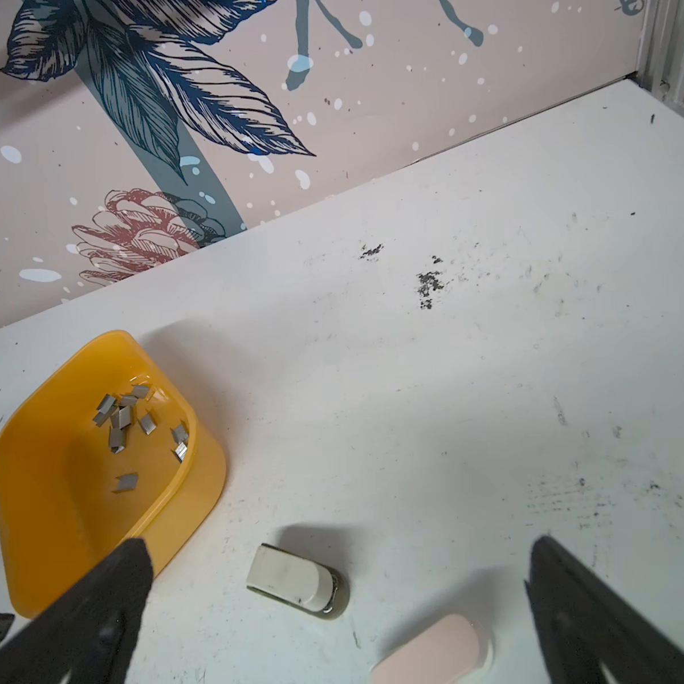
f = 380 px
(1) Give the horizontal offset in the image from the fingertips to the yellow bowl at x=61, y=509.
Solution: Left: 10.3 inches
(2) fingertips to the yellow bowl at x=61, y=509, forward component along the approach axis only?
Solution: 7.8 inches
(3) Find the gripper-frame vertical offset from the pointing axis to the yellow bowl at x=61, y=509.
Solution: Down: 8.4 inches
